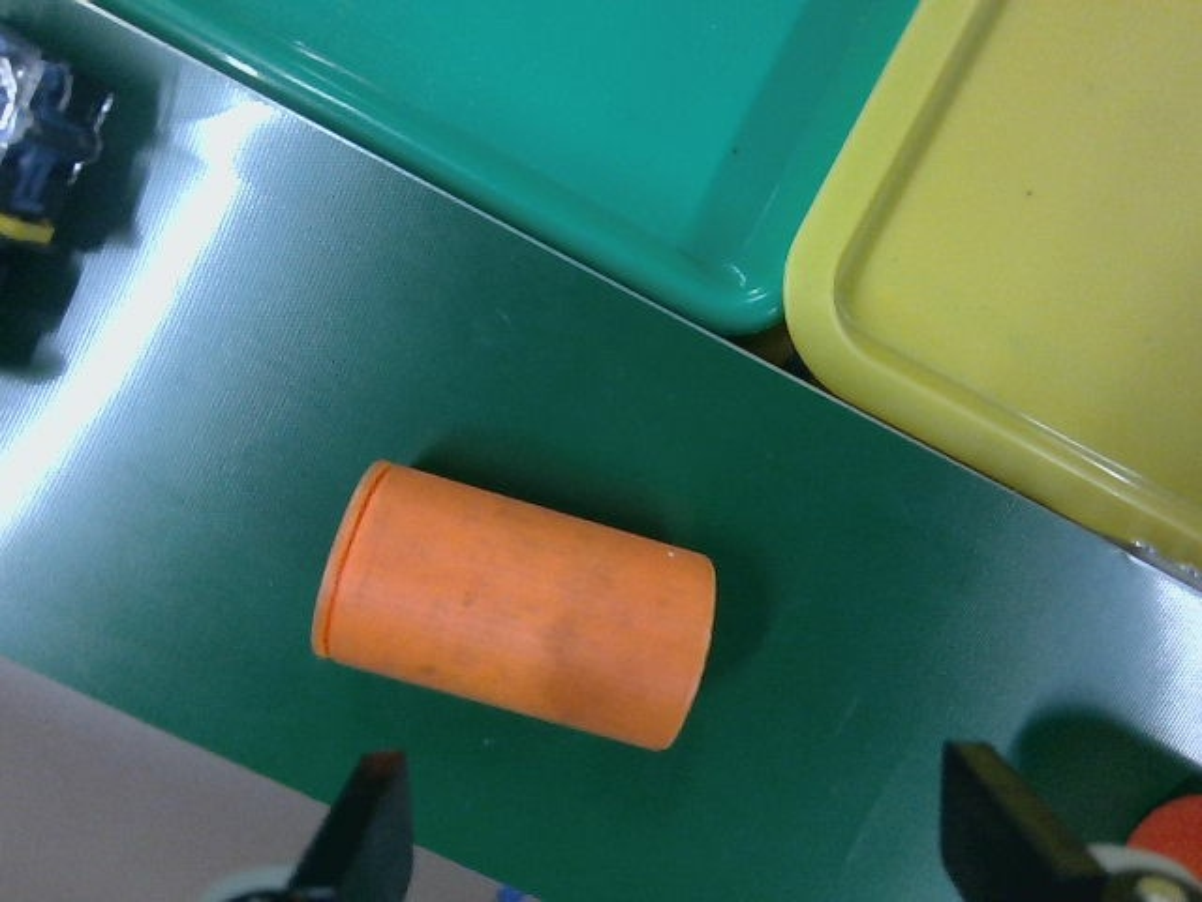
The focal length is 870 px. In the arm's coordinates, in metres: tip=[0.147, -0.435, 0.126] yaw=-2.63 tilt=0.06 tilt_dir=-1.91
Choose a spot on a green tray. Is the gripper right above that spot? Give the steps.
Green tray: at (658, 139)
Spot straight below the gripper: (655, 714)
Error right in the image ~ 0.013 m
Error up in the image ~ 0.145 m
Image right, in the arm's axes = (cos(yaw), sin(yaw)) = (cos(-2.63), sin(-2.63)) = (-0.872, -0.490)
Image up, in the arm's axes = (-sin(yaw), cos(yaw)) = (0.490, -0.872)
Move = error right * image right + error up * image up = 0.013 * (-0.872, -0.490) + 0.145 * (0.490, -0.872) = (0.060, -0.133) m
New position = tip + move = (0.147, -0.435) + (0.060, -0.133) = (0.207, -0.568) m
Distance to move = sqrt(0.060**2 + (-0.133)**2) = 0.146 m
Lined up (within 0.02 m)? 0.146 >= 0.02, so no
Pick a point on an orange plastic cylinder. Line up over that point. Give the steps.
Orange plastic cylinder: at (461, 590)
Spot straight below the gripper: (655, 714)
Error right in the image ~ -0.040 m
Error up in the image ~ 0.028 m
Image right, in the arm's axes = (cos(yaw), sin(yaw)) = (cos(-2.63), sin(-2.63)) = (-0.872, -0.490)
Image up, in the arm's axes = (-sin(yaw), cos(yaw)) = (0.490, -0.872)
Move = error right * image right + error up * image up = -0.040 * (-0.872, -0.490) + 0.028 * (0.490, -0.872) = (0.049, -0.005) m
New position = tip + move = (0.147, -0.435) + (0.049, -0.005) = (0.196, -0.440) m
Distance to move = sqrt(0.049**2 + (-0.005)**2) = 0.049 m
Lined up before the move (within 0.02 m)? 0.049 >= 0.02, so no
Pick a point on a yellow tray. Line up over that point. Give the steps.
Yellow tray: at (996, 273)
Spot straight below the gripper: (655, 714)
Error right in the image ~ 0.121 m
Error up in the image ~ 0.103 m
Image right, in the arm's axes = (cos(yaw), sin(yaw)) = (cos(-2.63), sin(-2.63)) = (-0.872, -0.490)
Image up, in the arm's axes = (-sin(yaw), cos(yaw)) = (0.490, -0.872)
Move = error right * image right + error up * image up = 0.121 * (-0.872, -0.490) + 0.103 * (0.490, -0.872) = (-0.055, -0.149) m
New position = tip + move = (0.147, -0.435) + (-0.055, -0.149) = (0.092, -0.584) m
Distance to move = sqrt((-0.055)**2 + (-0.149)**2) = 0.159 m
Lined up before the move (within 0.02 m)? 0.159 >= 0.02, so no
